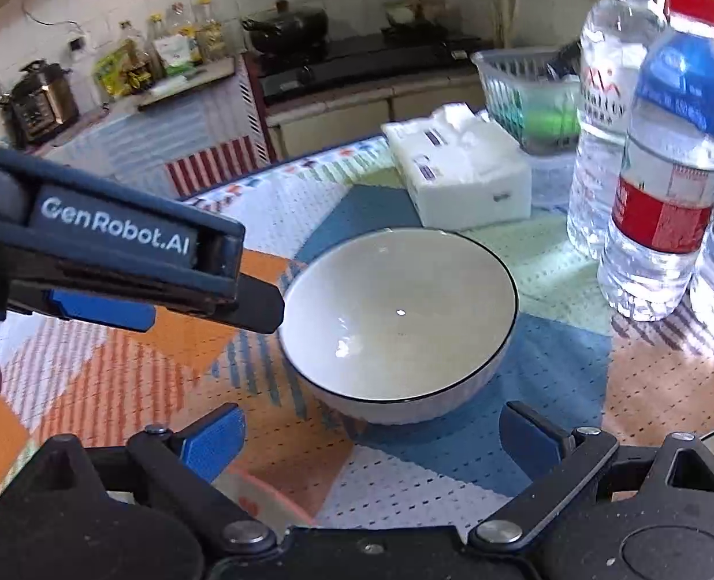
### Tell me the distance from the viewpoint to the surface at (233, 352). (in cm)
about 28.9 centimetres

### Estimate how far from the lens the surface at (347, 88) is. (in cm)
about 116.7 centimetres

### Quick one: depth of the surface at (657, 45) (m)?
about 0.153 metres

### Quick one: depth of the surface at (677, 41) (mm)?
about 142 millimetres

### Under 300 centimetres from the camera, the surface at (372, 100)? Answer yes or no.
yes

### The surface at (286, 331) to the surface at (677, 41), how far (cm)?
about 25.0 centimetres

